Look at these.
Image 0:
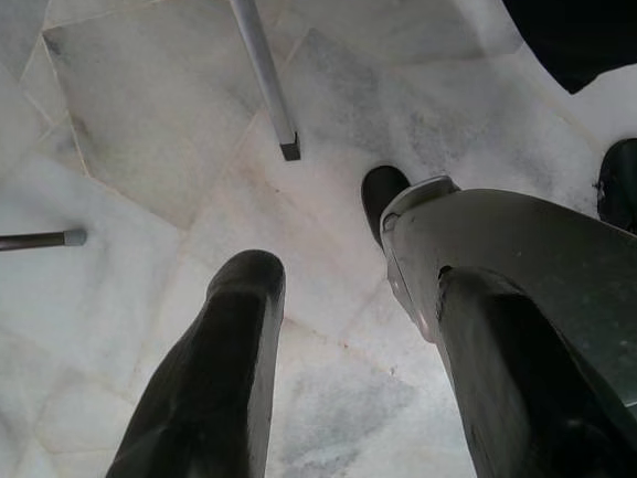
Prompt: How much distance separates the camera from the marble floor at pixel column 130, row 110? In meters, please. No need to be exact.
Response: 0.63

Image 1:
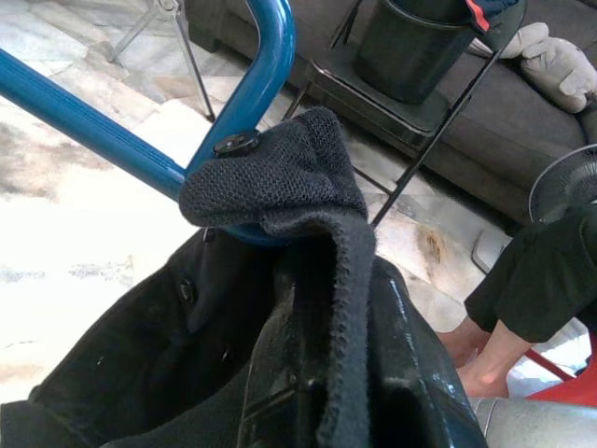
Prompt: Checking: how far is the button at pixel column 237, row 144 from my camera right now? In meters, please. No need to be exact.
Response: 0.08

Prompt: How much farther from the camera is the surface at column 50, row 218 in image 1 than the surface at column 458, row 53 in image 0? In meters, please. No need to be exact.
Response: 0.32

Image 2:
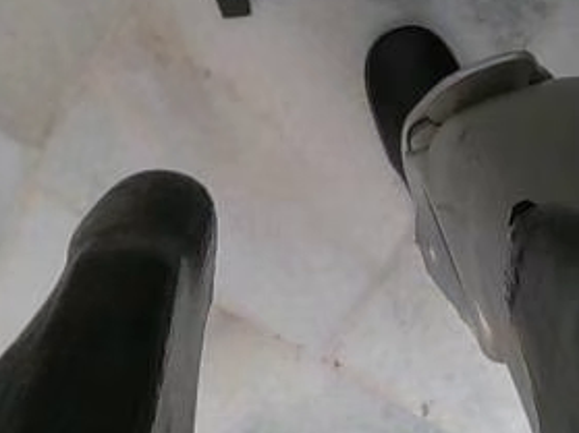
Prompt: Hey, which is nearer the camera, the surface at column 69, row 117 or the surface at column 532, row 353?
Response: surface at column 532, row 353

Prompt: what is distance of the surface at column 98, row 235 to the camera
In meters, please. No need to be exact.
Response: 0.08

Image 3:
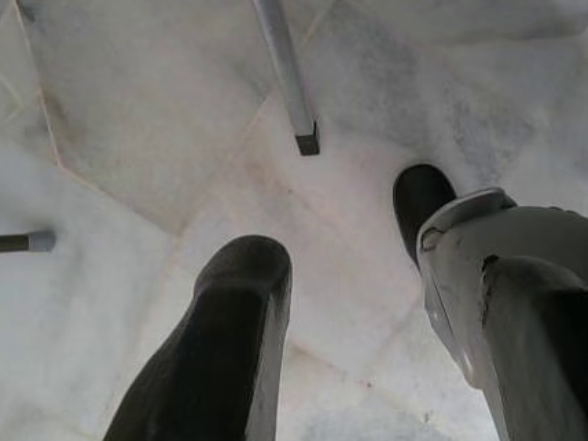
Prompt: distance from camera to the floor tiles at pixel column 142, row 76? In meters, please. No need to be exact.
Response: 0.66

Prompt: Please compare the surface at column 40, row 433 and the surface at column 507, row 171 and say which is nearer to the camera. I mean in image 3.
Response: surface at column 507, row 171

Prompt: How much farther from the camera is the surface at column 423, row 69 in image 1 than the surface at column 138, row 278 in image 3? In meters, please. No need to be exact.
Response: 0.33

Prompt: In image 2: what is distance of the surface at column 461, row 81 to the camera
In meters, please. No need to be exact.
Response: 0.39

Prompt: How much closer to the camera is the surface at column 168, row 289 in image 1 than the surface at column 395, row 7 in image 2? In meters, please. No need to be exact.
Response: 0.47

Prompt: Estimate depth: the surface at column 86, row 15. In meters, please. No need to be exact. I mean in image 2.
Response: 0.62

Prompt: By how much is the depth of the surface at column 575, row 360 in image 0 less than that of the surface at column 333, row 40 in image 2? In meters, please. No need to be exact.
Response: 0.55

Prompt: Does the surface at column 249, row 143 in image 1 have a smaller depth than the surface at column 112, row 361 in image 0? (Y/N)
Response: Y

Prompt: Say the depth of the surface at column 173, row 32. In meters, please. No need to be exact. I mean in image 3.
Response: 0.64

